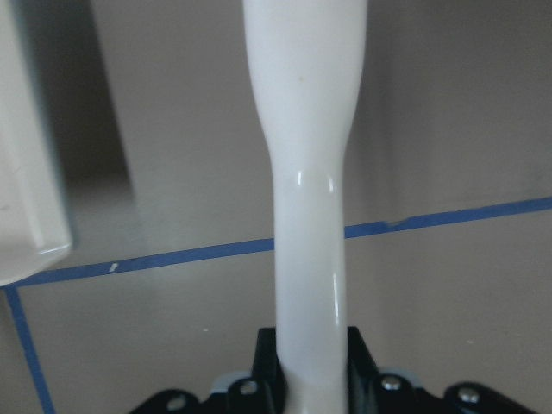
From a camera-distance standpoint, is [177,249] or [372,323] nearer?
[177,249]

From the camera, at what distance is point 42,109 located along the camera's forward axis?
274 mm

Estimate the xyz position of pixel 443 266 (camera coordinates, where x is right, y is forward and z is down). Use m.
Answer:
(0.131, 0.314, 0.046)

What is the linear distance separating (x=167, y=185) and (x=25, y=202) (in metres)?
0.10

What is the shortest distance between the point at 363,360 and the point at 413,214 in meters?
0.19

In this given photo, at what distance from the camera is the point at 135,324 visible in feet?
1.05

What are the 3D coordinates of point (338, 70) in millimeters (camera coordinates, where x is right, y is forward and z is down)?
(21, 139, -48)

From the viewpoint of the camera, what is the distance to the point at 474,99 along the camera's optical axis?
0.28m

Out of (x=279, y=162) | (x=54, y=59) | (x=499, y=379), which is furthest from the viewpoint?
(x=499, y=379)

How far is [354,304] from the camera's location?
12.61 inches

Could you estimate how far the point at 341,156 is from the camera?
5.73 inches

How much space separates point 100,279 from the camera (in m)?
0.31

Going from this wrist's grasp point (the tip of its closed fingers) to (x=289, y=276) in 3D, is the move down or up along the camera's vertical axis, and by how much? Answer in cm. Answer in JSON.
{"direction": "up", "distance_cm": 3.5}

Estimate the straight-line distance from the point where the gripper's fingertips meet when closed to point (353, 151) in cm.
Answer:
16.8

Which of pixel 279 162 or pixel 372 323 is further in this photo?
pixel 372 323

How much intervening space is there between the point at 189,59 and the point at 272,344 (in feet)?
0.67

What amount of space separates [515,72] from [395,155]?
99 mm

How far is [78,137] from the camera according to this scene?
0.28 meters

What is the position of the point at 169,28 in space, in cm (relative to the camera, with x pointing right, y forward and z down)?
(-7.1, 26.4, -11.9)

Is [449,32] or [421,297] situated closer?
[449,32]

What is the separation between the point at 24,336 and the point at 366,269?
27.7cm

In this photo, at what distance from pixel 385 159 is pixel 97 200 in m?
0.21

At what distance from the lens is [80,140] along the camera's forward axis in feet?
0.92

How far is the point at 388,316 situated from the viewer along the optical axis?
324 mm

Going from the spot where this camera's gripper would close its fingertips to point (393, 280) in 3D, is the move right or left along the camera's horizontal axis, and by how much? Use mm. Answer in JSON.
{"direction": "right", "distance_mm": 80}

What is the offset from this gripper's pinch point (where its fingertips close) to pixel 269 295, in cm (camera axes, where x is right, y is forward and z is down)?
(-1.8, 15.6, 1.1)

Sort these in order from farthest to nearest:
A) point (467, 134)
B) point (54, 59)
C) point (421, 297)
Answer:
1. point (421, 297)
2. point (467, 134)
3. point (54, 59)
